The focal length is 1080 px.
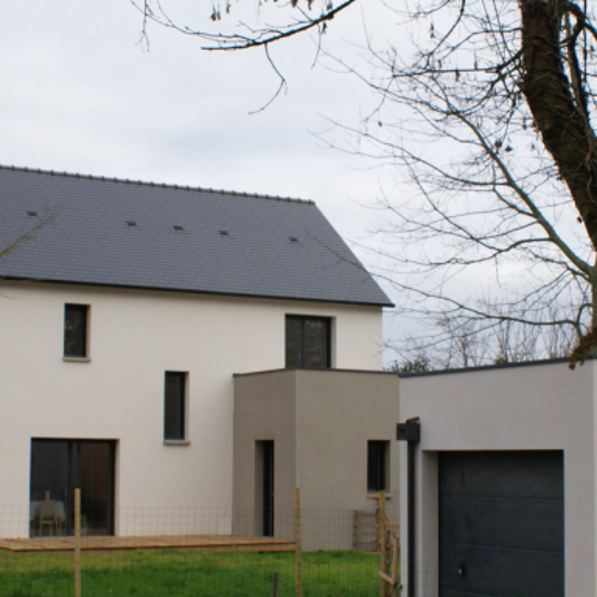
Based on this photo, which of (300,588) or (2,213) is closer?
(300,588)

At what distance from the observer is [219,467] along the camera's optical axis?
25.0 meters

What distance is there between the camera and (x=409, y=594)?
12293mm

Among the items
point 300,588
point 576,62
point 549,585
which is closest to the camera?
point 576,62

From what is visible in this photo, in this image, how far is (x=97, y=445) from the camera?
23932mm

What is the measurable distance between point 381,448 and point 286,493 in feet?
8.40

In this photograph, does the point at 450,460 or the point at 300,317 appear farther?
the point at 300,317

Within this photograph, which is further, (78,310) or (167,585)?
(78,310)

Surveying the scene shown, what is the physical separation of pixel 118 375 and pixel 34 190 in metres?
5.48

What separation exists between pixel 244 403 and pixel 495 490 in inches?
539

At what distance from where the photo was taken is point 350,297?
27.0m

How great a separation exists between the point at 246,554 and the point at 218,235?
32.2ft

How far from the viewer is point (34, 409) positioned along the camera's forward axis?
23.0 m

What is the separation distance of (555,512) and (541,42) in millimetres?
6350

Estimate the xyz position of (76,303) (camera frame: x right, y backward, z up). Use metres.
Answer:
(-4.92, -23.93, -0.12)

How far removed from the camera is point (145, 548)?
20.8 m

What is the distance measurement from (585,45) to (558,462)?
234 inches

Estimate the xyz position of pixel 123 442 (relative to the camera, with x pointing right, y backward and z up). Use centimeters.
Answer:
(-390, -2389, -321)

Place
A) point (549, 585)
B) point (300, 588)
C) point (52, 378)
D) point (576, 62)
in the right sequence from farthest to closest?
point (52, 378)
point (300, 588)
point (549, 585)
point (576, 62)

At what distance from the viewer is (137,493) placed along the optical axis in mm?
23938

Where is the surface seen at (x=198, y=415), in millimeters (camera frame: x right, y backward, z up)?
(-2332, -24946, -2730)

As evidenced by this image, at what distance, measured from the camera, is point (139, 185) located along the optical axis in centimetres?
2830

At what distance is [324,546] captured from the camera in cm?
2251
